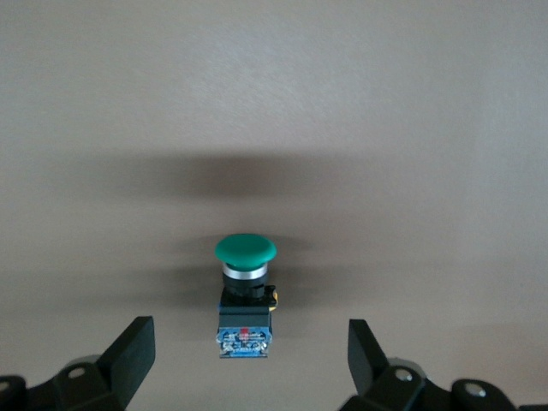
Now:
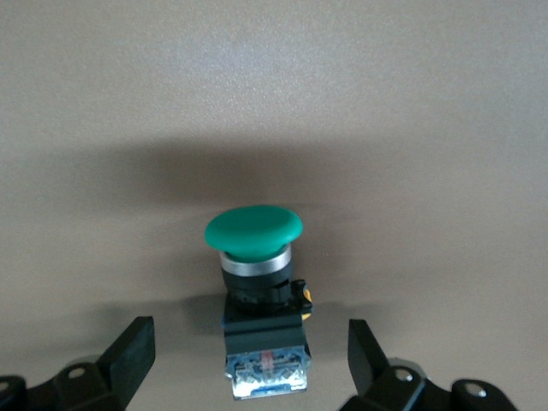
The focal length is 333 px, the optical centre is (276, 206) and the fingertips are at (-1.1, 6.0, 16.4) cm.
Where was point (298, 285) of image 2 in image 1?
[270, 289]
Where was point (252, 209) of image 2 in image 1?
[247, 236]
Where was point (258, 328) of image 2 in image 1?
[240, 312]
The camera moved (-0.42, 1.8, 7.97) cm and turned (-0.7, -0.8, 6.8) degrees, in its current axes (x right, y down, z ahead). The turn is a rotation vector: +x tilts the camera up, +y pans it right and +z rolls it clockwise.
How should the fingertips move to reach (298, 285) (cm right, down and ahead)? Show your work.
In image 1: (270, 289)
Lens distortion: small
With the camera's turn undone = (270, 289) rotated by (0.7, 0.8, -6.8) degrees = (284, 285)
Disparity in x = 284 − 298 = -14 px
Pixels from centre = 284 − 276 = 8 px
Depth = (focal length × move right − pixels from centre × move ahead) ÷ disparity = (333 × (-0.42) − 8 × 7.97) ÷ (-14) = (-139.86 − 63.76) ÷ (-14) = -203.62 ÷ (-14) = 14.5 cm
Right of the camera = (x − centre x) × depth ÷ focal length = (298 − 276) × 14.5 ÷ 333 = 1.0 cm
Down from the camera = (y − centre y) × depth ÷ focal length = (285 − 206) × 14.5 ÷ 333 = 3.4 cm
From the fingertips = (right, down, depth) − fingertips = (1.0, 3.4, 14.5) − (-1.1, 6.0, 16.4) = (2.1, -2.6, -1.9) cm
Would closing now pinch that exact spot? no
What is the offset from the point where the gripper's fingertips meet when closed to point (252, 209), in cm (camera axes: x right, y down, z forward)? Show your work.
In image 1: (247, 236)
Lens distortion: small
With the camera's turn undone = (247, 236) rotated by (0.7, 0.8, -6.8) degrees = (255, 235)
Disparity in y = 235 − 209 = 26 px
Pixels from centre = 235 − 206 = 29 px
Depth = (focal length × move down − pixels from centre × move ahead) ÷ disparity = (333 × 1.8 − 29 × 7.97) ÷ 26 = (599.4 − 231.13) ÷ 26 = 368.27 ÷ 26 = 14.2 cm
Right of the camera = (x − centre x) × depth ÷ focal length = (252 − 276) × 14.2 ÷ 333 = -1.0 cm
Down from the camera = (y − centre y) × depth ÷ focal length = (209 − 206) × 14.2 ÷ 333 = 0.1 cm
From the fingertips = (right, down, depth) − fingertips = (-1.0, 0.1, 14.2) − (-1.1, 6.0, 16.4) = (0.1, -5.9, -2.2) cm
Would closing now pinch that exact spot? no
